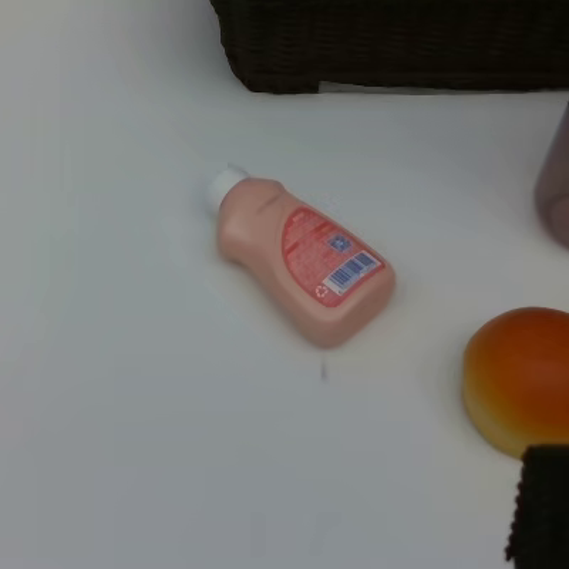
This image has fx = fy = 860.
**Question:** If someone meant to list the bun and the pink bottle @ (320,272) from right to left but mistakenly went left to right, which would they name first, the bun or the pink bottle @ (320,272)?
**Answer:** The pink bottle

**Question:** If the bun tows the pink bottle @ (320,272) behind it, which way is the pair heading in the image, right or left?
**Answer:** Right

